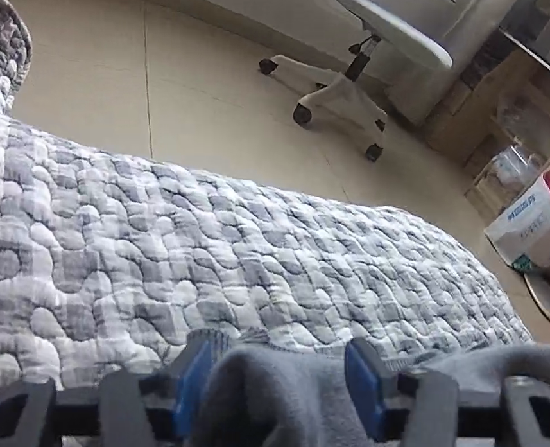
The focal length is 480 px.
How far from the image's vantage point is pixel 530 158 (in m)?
1.869

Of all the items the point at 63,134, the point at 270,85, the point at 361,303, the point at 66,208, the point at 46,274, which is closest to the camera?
the point at 46,274

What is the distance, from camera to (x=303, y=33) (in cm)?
211.3

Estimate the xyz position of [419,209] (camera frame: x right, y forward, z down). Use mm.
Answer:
(506, 1634, -52)

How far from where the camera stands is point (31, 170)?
9.51 inches

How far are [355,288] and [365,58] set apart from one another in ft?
5.206

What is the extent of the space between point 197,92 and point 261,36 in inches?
32.45

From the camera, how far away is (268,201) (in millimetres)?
360

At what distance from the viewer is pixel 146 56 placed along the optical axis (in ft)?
4.672

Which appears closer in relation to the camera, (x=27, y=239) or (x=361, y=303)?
(x=27, y=239)

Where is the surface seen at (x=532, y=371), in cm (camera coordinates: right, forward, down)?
(15.7, 25.2, 8.9)

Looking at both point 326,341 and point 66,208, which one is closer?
point 66,208

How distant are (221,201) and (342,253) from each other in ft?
0.317

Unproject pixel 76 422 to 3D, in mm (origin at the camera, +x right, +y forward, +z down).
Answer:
(-39, 82, 38)

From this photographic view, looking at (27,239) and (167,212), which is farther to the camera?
(167,212)

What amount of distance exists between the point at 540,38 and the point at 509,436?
105.39 inches

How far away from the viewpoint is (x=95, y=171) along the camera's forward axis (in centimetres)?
27.6

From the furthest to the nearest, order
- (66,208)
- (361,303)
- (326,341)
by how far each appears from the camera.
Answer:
(361,303), (326,341), (66,208)

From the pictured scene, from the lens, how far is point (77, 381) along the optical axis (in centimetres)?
17.1

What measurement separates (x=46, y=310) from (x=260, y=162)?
1.109 m

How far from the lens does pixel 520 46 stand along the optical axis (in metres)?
1.911

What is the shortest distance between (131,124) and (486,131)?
183.9cm

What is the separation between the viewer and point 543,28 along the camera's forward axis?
2.110 meters
